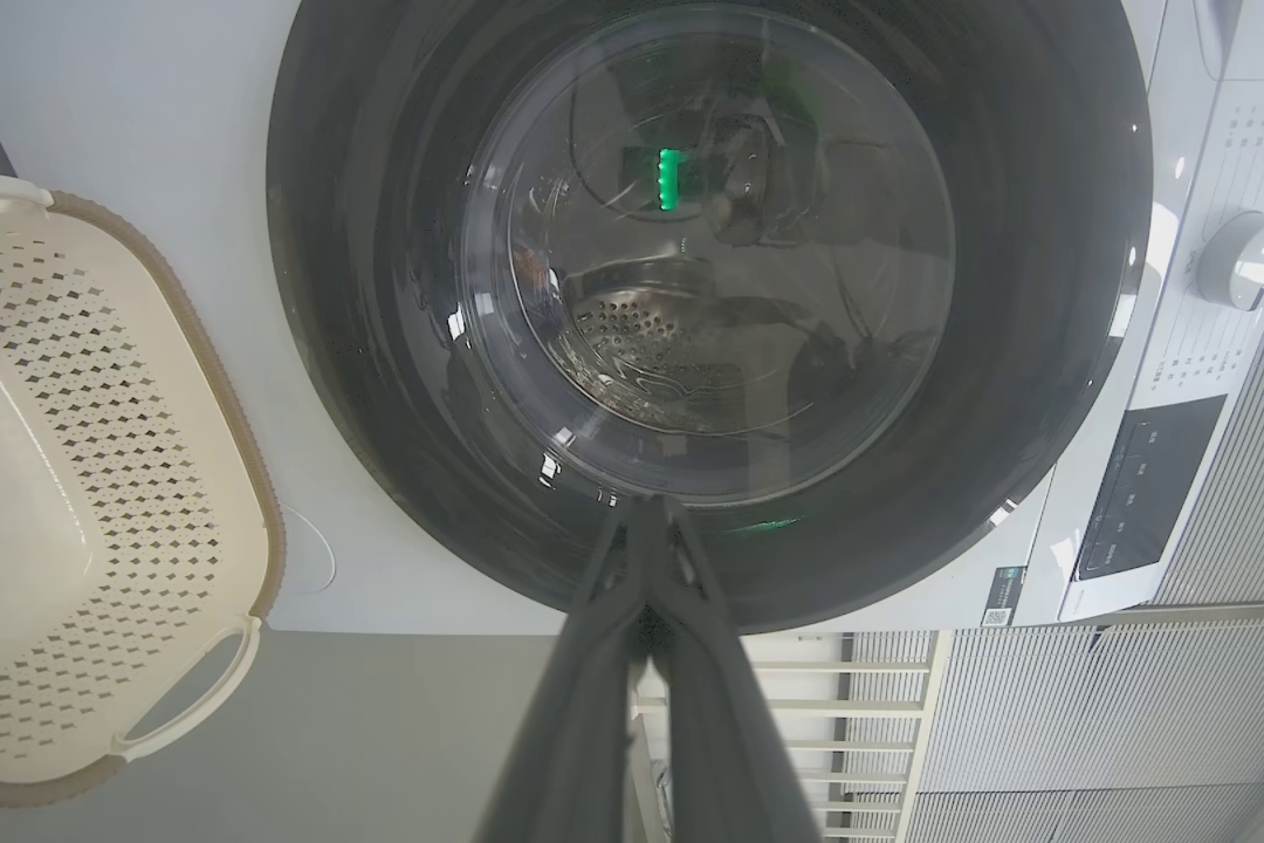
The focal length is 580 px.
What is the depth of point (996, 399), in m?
0.36
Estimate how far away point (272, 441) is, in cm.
43.0
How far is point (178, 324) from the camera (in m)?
0.36
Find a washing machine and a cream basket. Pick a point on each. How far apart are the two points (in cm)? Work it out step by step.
Washing machine: pixel (828, 267), depth: about 37.6 cm
Cream basket: pixel (98, 528), depth: about 40.3 cm
Offset in the image plane: about 54.5 cm
Depth offset = 40.3 - 37.6 = 2.7 cm
Distance = sqrt(offset in the image plane^2 + depth offset^2) = sqrt(54.5^2 + 2.7^2) = 54.6 cm
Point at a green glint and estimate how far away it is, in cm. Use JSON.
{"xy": [671, 156], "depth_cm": 35.5}
